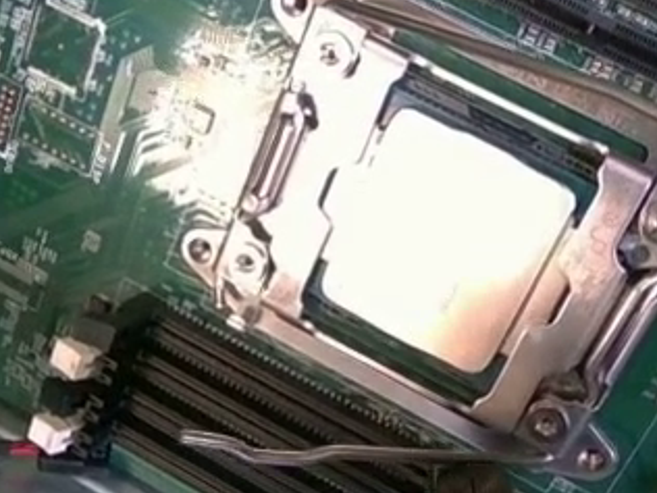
To get the cpu more centred, should the arm rotate the camera a bit left? -> no
Could the gripper sweep through the whole left half of the photo and hit the cpu? -> no
